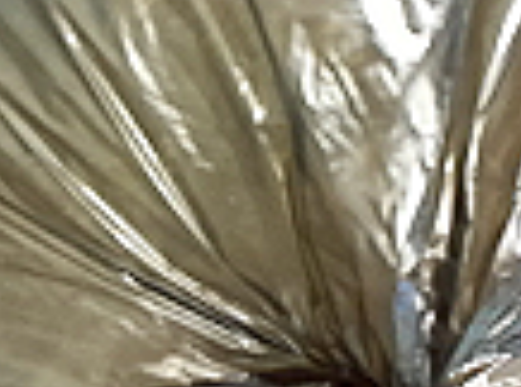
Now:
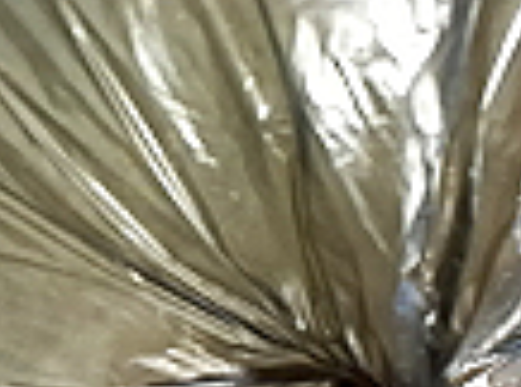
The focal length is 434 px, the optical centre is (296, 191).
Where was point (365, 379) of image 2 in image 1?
moved
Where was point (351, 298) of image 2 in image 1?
moved
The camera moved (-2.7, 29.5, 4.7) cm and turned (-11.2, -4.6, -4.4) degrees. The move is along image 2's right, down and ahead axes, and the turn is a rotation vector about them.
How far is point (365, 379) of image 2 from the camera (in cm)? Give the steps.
Same point in image 1: it moved, so can't triangulate
Estimated depth: about 13.8 cm
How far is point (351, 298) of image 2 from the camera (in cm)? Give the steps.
Same point in image 1: it moved, so can't triangulate
Estimated depth: about 13.2 cm
